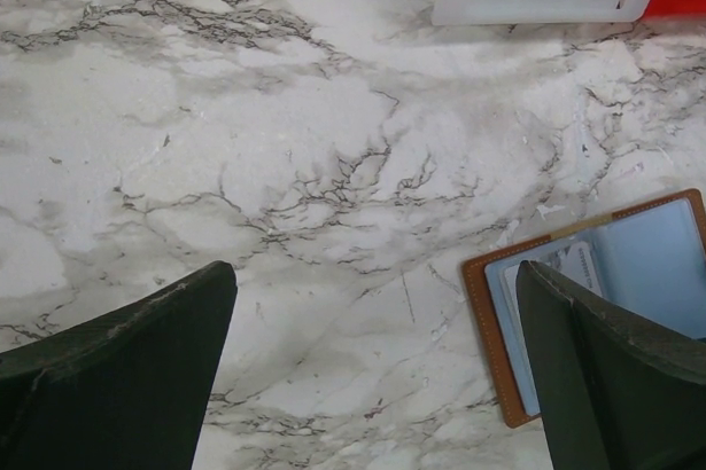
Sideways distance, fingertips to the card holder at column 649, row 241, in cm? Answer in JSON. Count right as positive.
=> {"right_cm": 16.1}
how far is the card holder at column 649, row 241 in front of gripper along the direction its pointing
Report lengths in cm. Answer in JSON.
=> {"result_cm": 9.9}
